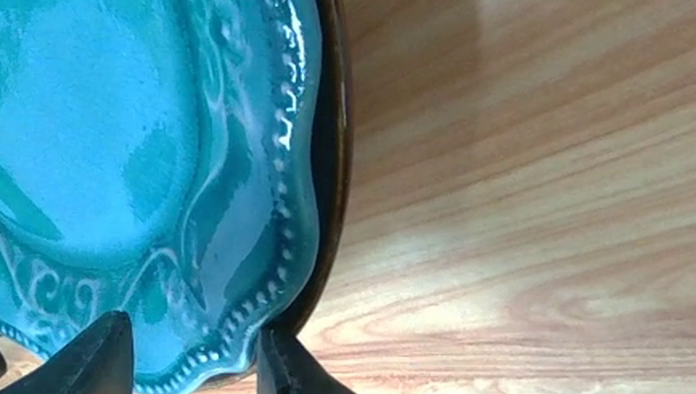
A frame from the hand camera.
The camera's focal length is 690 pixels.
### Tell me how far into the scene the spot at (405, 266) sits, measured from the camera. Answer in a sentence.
The camera's distance to the spot at (405, 266) comes out to 160 mm.

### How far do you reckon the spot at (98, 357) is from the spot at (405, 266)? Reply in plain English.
Straight-line distance, the spot at (98, 357) to the spot at (405, 266): 76 mm.

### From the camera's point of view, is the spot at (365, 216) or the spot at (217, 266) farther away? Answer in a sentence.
Checking the spot at (217, 266) against the spot at (365, 216), the farther from the camera turns out to be the spot at (365, 216).

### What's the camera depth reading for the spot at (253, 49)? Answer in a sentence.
In this image, the depth of the spot at (253, 49) is roughly 107 mm.

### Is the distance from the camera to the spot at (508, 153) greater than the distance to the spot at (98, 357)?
yes

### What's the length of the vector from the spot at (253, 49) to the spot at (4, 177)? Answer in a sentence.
The distance from the spot at (253, 49) to the spot at (4, 177) is 128 mm.

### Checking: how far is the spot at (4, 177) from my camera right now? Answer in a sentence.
The camera is separated from the spot at (4, 177) by 197 mm.

